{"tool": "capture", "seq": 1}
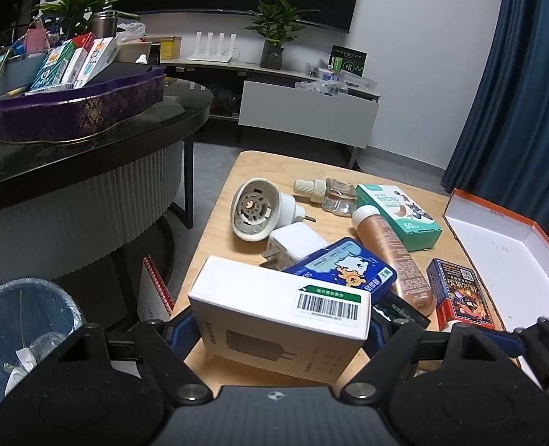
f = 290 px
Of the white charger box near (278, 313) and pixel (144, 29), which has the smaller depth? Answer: the white charger box near (278, 313)
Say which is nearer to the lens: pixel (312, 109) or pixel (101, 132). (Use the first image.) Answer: pixel (101, 132)
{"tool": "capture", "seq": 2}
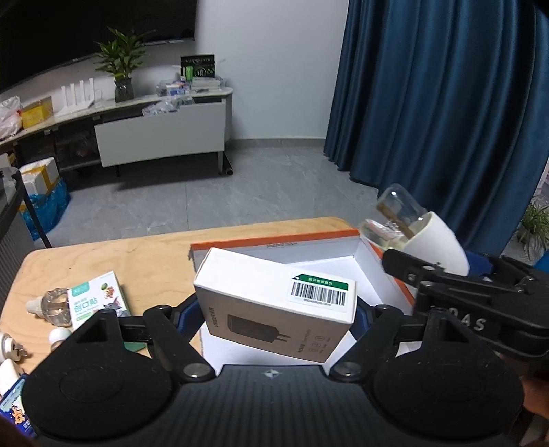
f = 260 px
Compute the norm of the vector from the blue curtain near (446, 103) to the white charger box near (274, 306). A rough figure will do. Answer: 1083 millimeters
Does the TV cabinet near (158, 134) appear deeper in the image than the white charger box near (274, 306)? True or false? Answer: true
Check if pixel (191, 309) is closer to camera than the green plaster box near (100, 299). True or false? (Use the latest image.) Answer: true
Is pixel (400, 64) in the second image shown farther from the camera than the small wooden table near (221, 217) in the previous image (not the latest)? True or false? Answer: true
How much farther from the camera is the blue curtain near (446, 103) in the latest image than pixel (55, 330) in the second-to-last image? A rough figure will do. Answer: 450 millimeters
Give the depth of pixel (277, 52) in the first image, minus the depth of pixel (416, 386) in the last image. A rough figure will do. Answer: 1185 millimeters
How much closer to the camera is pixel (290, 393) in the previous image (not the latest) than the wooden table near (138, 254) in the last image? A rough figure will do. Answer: 266 millimeters
